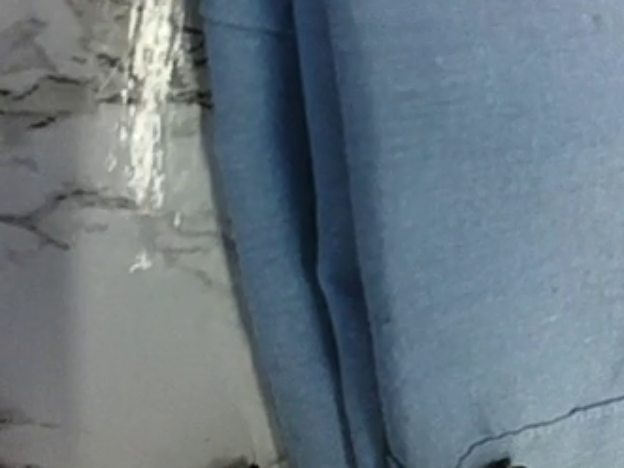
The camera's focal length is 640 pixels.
[request] Quick one: depth of the spot at pixel (4, 416)? Use a full sentence.
[reply] The range from the camera to the spot at pixel (4, 416) is 8.3 centimeters.
[request] How far from the camera would you say the spot at pixel (276, 159) is? Use a full sentence.
[reply] The camera is separated from the spot at pixel (276, 159) by 8.3 centimeters.
[request] What's the z-distance of the spot at pixel (31, 278) from the camera? Use a full sentence.
[reply] The spot at pixel (31, 278) has a depth from the camera of 8.1 centimeters.
[request] Estimate, in the real 3D scene, the distance from the spot at pixel (31, 278) to the spot at pixel (276, 159). Use a full sentence.
[reply] Measured in 3D, the distance from the spot at pixel (31, 278) to the spot at pixel (276, 159) is 3.7 centimeters.
[request] Could you estimate how far the spot at pixel (51, 72) is from the camera? Use a full sentence.
[reply] The camera sees the spot at pixel (51, 72) at a depth of 7.6 centimeters.
[request] How long would a straight line from the spot at pixel (225, 423) to the spot at pixel (613, 210) be? Use a full sentence.
[reply] The direct distance between the spot at pixel (225, 423) and the spot at pixel (613, 210) works out to 6.9 centimeters.
[request] Please tell me the depth of the spot at pixel (225, 423) as seen from the camera. Use a full sentence.
[reply] The depth of the spot at pixel (225, 423) is 9.7 centimeters.
[request] distance the spot at pixel (140, 161) and the spot at pixel (51, 72)
Use a full sentence.
[reply] The estimated distance from the spot at pixel (51, 72) to the spot at pixel (140, 161) is 1.7 centimeters.
